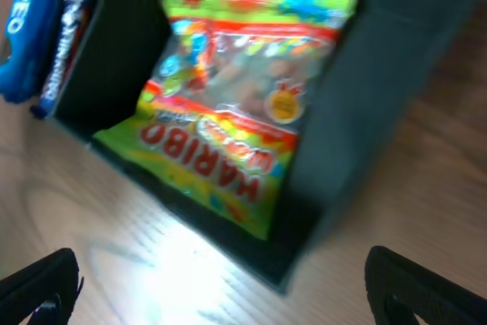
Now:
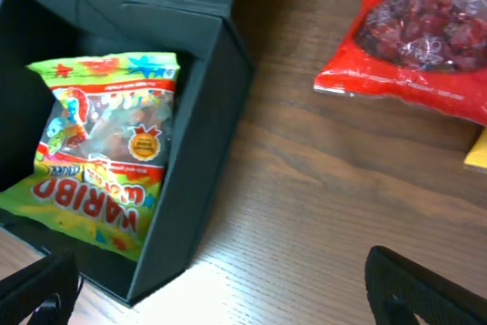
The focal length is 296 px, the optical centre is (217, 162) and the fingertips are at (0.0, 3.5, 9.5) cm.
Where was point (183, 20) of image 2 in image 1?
out of view
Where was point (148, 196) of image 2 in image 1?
[277, 165]
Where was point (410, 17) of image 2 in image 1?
out of view
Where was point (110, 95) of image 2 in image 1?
[248, 37]
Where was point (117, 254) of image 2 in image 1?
[237, 225]
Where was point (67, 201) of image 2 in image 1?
[176, 153]
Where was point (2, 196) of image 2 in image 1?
[109, 135]
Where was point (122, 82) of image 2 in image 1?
[267, 24]
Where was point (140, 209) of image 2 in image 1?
[266, 179]
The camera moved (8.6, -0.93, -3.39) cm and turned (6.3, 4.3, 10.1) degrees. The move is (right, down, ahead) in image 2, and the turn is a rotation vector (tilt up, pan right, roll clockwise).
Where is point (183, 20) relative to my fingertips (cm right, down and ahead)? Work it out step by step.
Same point in image 1: out of view, so can't triangulate
Depth ≈ 19.0 cm
Right of the camera = (x - centre x) × depth / focal length = (183 - 217) × 19.0 / 296 = -2.2 cm
Down from the camera = (y - centre y) × depth / focal length = (20 - 162) × 19.0 / 296 = -9.1 cm
Offset = (right, down, depth) - fingertips = (-2.2, -9.1, 19.0) - (0.0, 3.5, 9.5) = (-2.2, -12.6, 9.5) cm
Between the fingers? no
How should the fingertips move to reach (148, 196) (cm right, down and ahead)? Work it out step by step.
Same point in image 1: (277, 165)
Lens distortion: small
With the camera's turn undone = (277, 165) rotated by (-6.3, -4.3, -10.1) degrees = (257, 189)
Disparity in x = 257 - 148 = 109 px
Pixels from centre = 257 - 217 = 40 px
Depth = (focal length × move right - pixels from centre × move ahead) / disparity = (296 × 8.6 - 40 × (-3.39)) / 109 = (2545.6 - (-135.6)) / 109 = 2681.2 / 109 = 24.6 cm
Right of the camera = (x - centre x) × depth / focal length = (148 - 217) × 24.6 / 296 = -5.7 cm
Down from the camera = (y - centre y) × depth / focal length = (196 - 162) × 24.6 / 296 = 2.8 cm
Offset = (right, down, depth) - fingertips = (-5.7, 2.8, 24.6) - (0.0, 3.5, 9.5) = (-5.7, -0.7, 15.1) cm
Between the fingers? no
